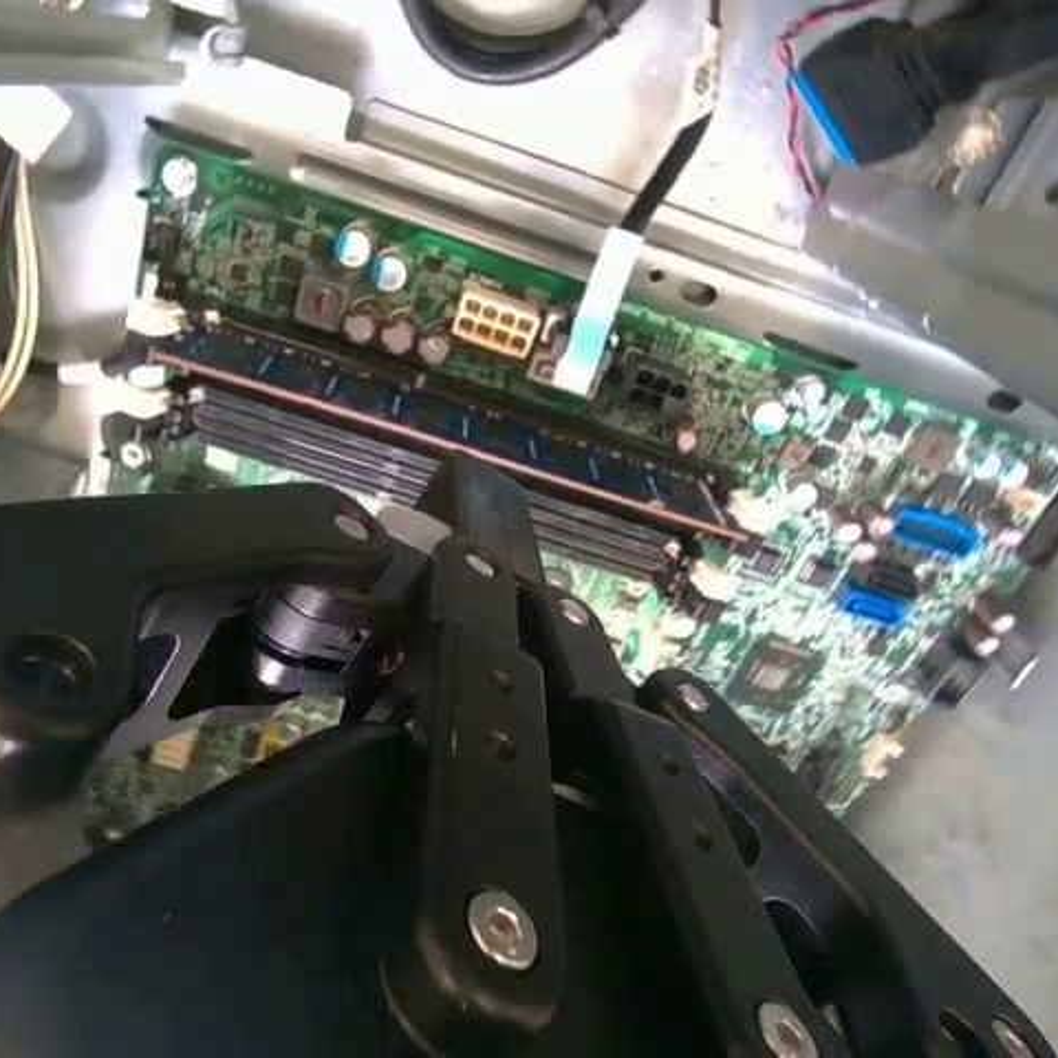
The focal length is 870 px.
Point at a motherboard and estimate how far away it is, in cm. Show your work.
Pixel: (781, 527)
Edge pixels: (149, 332), (1035, 656)
Size in pixels = √((1035 − 149)² + (656 − 332)²) = 943 px
Actual size ≈ 23.7 cm
Distance from the camera = focal length × actual size ÷ size in pixels = 870 × 23.7 ÷ 943 = 21.9 cm
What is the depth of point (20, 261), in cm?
21.4
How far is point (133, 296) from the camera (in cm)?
22.1
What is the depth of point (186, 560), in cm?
8.8
